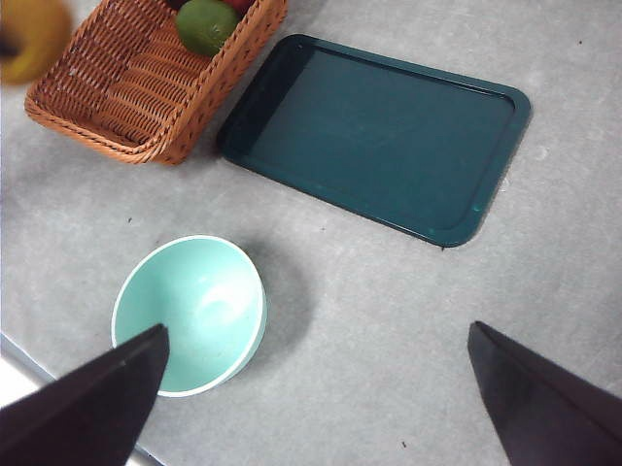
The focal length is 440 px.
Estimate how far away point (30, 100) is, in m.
0.444
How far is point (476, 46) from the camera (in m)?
0.429
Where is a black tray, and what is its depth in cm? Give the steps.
Location: (374, 136)
Opposite edges: (252, 79), (503, 177)
Apparent span = √((503 - 252)² + (177 - 79)²) = 269 px
Actual span ≈ 27.3 cm
Distance from the camera = focal length · actual span / apparent span = 440 · 27.3 / 269 = 44.7 cm
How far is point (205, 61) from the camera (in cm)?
48.5
